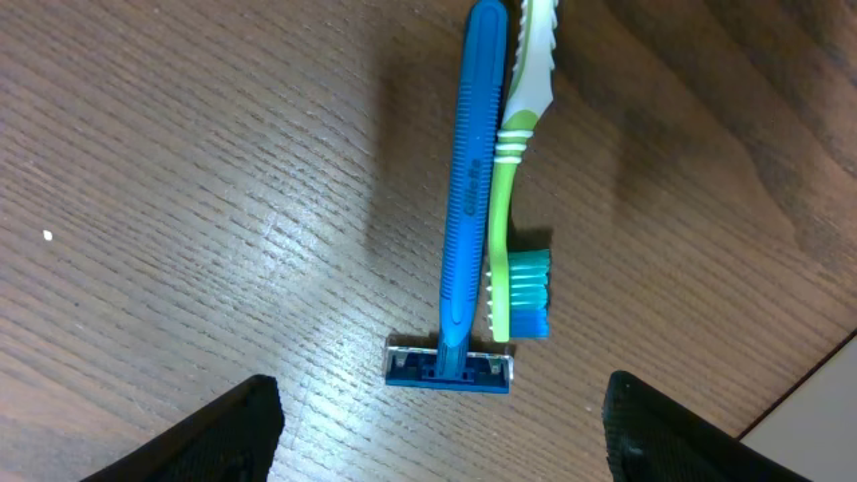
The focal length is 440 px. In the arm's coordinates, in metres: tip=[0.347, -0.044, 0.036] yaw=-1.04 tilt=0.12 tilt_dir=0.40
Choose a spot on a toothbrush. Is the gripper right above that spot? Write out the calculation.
Toothbrush: pixel (518, 268)
Spot straight below the gripper: (427, 297)
Offset right in the picture ≈ 0.026 m
Offset up in the picture ≈ 0.015 m
Picture right, in the arm's axes = (cos(yaw), sin(yaw)) = (cos(-1.04), sin(-1.04)) = (0.506, -0.862)
Picture up, in the arm's axes = (-sin(yaw), cos(yaw)) = (0.862, 0.506)
Move = offset right × picture right + offset up × picture up = 0.026 × (0.506, -0.862) + 0.015 × (0.862, 0.506) = (0.026, -0.015) m
New position = tip + move = (0.347, -0.044) + (0.026, -0.015) = (0.373, -0.059) m
Distance to move = √(0.026² + (-0.015)²) = 0.030 m
Lined up (within 0.02 m)? 0.030 ≥ 0.02, so no
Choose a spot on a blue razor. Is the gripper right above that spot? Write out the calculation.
Blue razor: pixel (445, 368)
Spot straight below the gripper: (427, 297)
Offset right in the picture ≈ 0.005 m
Offset up in the picture ≈ -0.017 m
Picture right, in the arm's axes = (cos(yaw), sin(yaw)) = (cos(-1.04), sin(-1.04)) = (0.506, -0.862)
Picture up, in the arm's axes = (-sin(yaw), cos(yaw)) = (0.862, 0.506)
Move = offset right × picture right + offset up × picture up = 0.005 × (0.506, -0.862) + (-0.017) × (0.862, 0.506) = (-0.012, -0.013) m
New position = tip + move = (0.347, -0.044) + (-0.012, -0.013) = (0.335, -0.057) m
Distance to move = √((-0.012)² + (-0.013)²) = 0.018 m
Lined up (within 0.02 m)? 0.018 < 0.02, so yes
